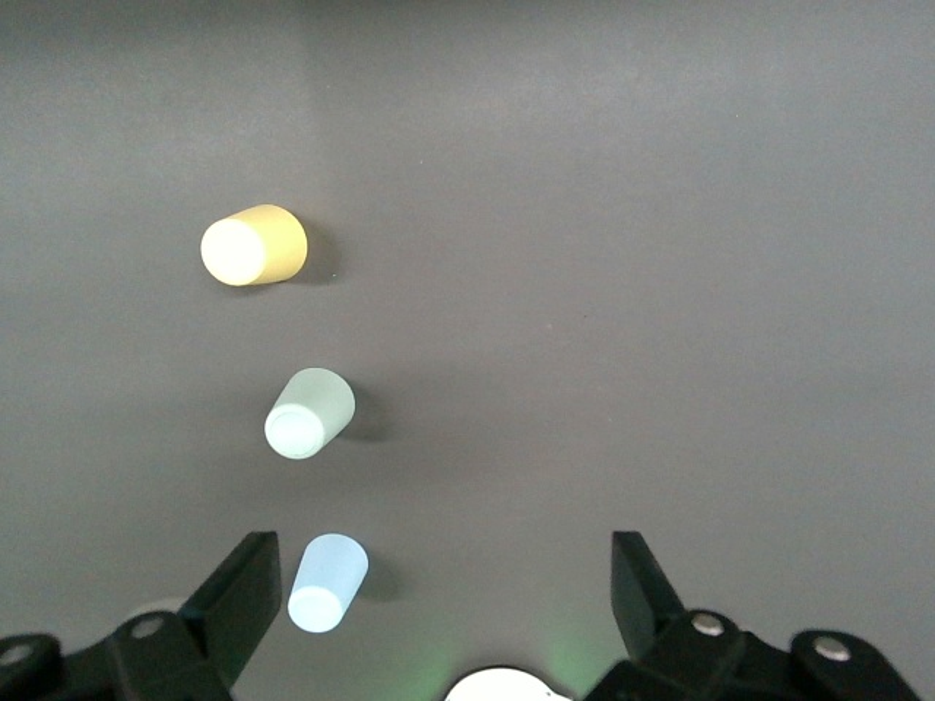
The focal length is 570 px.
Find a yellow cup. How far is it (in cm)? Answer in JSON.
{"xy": [257, 247], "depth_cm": 47.3}
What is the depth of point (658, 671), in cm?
9.1
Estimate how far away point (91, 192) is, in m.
0.549
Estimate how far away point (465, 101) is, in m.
0.519
